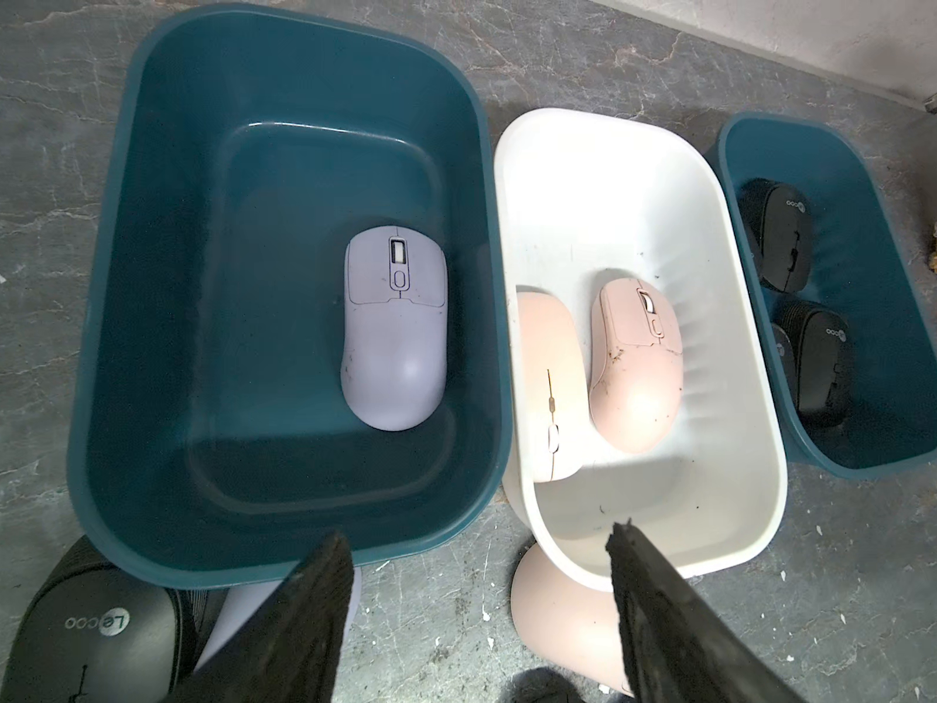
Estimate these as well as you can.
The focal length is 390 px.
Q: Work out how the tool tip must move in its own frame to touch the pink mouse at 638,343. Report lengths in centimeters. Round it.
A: right: 10 cm, down: 3 cm, forward: 16 cm
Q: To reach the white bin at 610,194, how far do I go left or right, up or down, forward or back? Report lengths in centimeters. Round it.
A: right: 10 cm, up: 4 cm, forward: 25 cm
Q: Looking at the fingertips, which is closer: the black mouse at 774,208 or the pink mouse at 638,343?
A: the pink mouse
